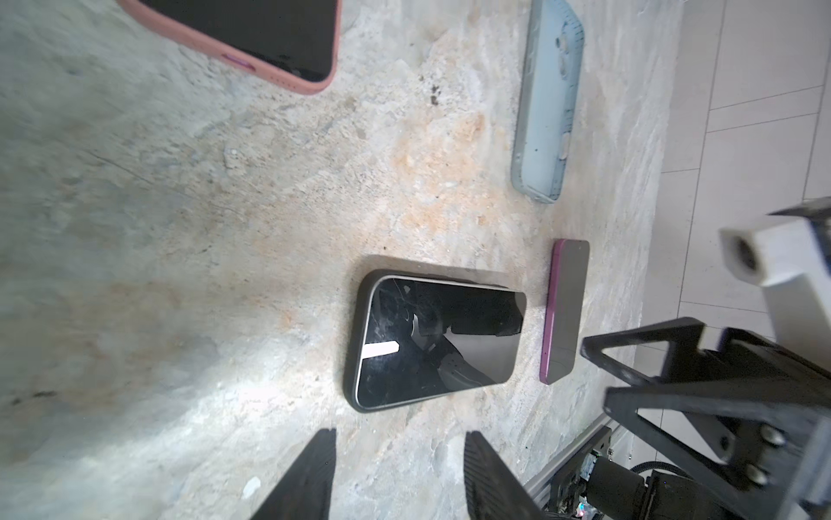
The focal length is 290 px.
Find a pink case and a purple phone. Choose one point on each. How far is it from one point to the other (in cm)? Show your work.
Pink case: at (251, 40), depth ≈ 10.7 cm
Purple phone: at (566, 310), depth ≈ 31.7 cm
Offset across the image ≈ 26.2 cm
Depth offset = 31.7 - 10.7 = 21.0 cm
Total distance = sqrt(offset across the image^2 + depth offset^2) = sqrt(26.2^2 + 21.0^2) = 33.6 cm
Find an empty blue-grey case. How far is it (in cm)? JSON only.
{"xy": [546, 103], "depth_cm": 25.3}
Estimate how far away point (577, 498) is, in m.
0.386
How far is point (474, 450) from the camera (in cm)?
8.3
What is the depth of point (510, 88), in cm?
22.4
